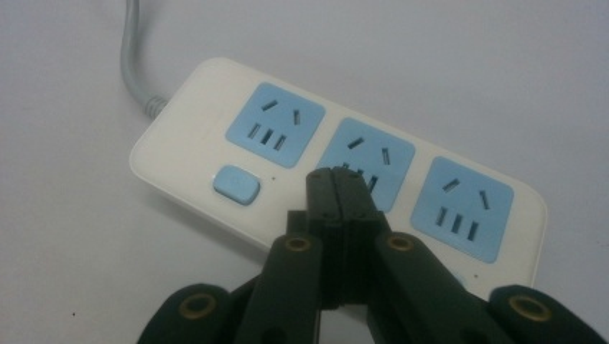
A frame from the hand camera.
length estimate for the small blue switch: 1.8 cm.
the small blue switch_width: 1.2 cm.
